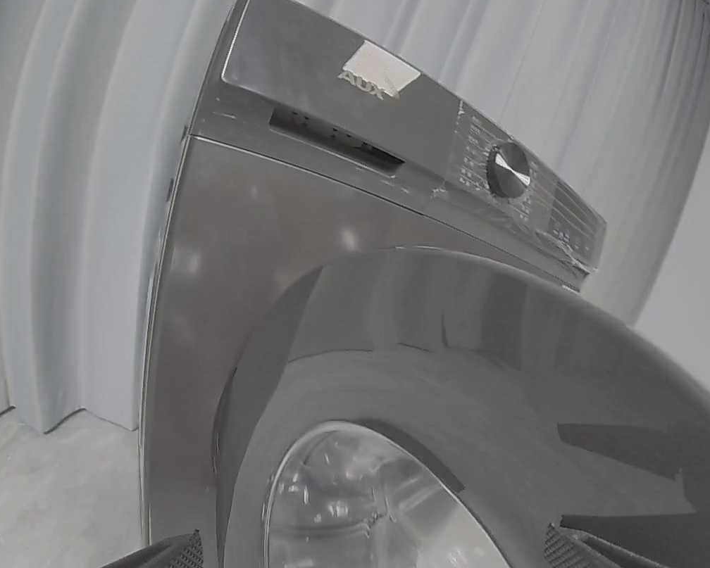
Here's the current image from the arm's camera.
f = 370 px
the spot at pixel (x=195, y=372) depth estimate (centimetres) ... 30.8
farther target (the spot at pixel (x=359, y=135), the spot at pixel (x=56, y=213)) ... spot at pixel (x=56, y=213)
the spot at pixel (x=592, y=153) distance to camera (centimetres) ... 129.3
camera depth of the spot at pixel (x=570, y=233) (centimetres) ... 47.6
